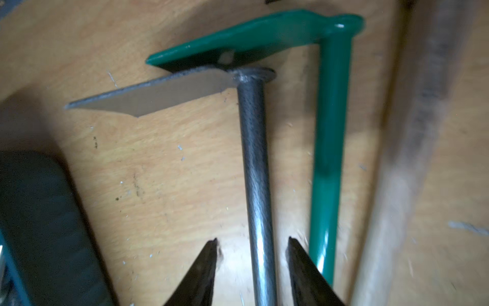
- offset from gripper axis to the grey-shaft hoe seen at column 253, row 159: 4 mm to the right, 26 mm up
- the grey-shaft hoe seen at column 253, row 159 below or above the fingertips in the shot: above
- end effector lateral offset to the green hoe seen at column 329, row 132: 57 mm to the right
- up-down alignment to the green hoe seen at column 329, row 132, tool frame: 45 mm up
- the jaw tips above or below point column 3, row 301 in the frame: above
